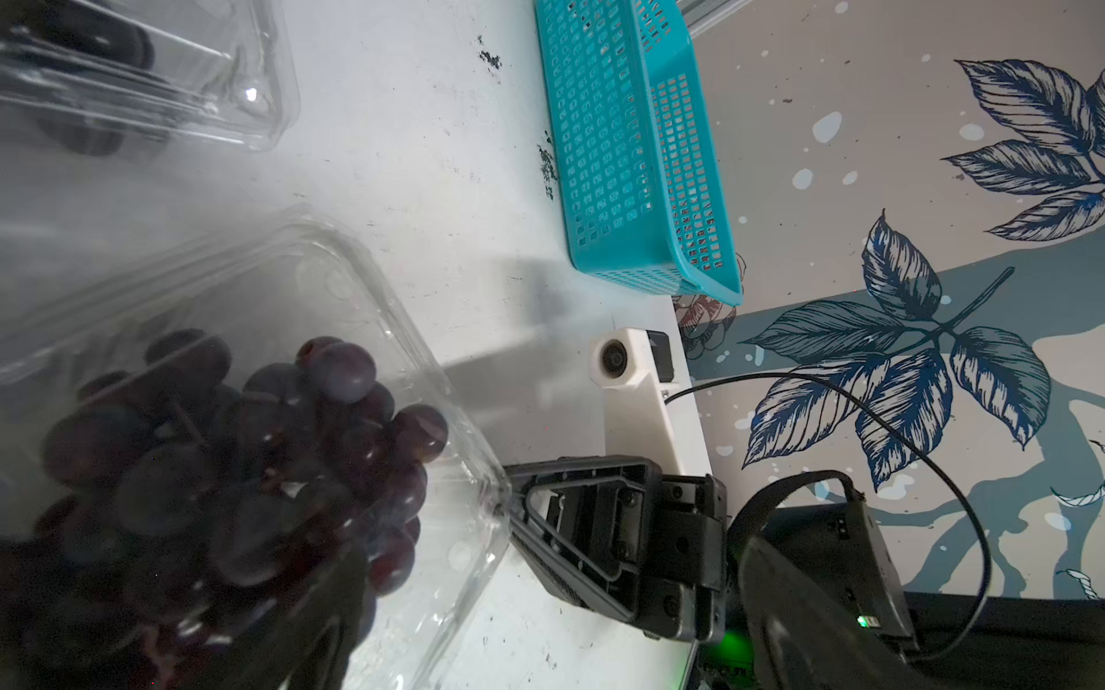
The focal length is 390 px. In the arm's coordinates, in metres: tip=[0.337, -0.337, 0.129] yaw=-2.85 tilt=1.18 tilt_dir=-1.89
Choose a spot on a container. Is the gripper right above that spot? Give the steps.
Container: pixel (109, 68)
Spot straight below the gripper: (323, 537)
Error right in the picture ≈ -0.100 m
Error up in the picture ≈ 0.126 m
Picture right, in the arm's axes = (cos(yaw), sin(yaw)) = (cos(-2.85), sin(-2.85)) = (-0.958, -0.287)
Picture up, in the arm's axes = (-sin(yaw), cos(yaw)) = (0.287, -0.958)
Move = error right × picture right + error up × picture up = -0.100 × (-0.958, -0.287) + 0.126 × (0.287, -0.958) = (0.132, -0.092) m
Goal = tip + move = (0.337, -0.337) + (0.132, -0.092) = (0.469, -0.429) m
Length of the move = √(0.132² + (-0.092)²) = 0.161 m
Lined up (within 0.02 m)? 0.161 ≥ 0.02, so no
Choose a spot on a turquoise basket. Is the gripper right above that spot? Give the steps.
Turquoise basket: pixel (650, 238)
Spot straight below the gripper: (323, 537)
Error right in the picture ≈ 0.155 m
Error up in the picture ≈ 0.185 m
Picture right, in the arm's axes = (cos(yaw), sin(yaw)) = (cos(-2.85), sin(-2.85)) = (-0.958, -0.287)
Picture up, in the arm's axes = (-sin(yaw), cos(yaw)) = (0.287, -0.958)
Move = error right × picture right + error up × picture up = 0.155 × (-0.958, -0.287) + 0.185 × (0.287, -0.958) = (-0.095, -0.222) m
Goal = tip + move = (0.337, -0.337) + (-0.095, -0.222) = (0.242, -0.559) m
Length of the move = √((-0.095)² + (-0.222)²) = 0.241 m
Lined up (within 0.02 m)? 0.241 ≥ 0.02, so no
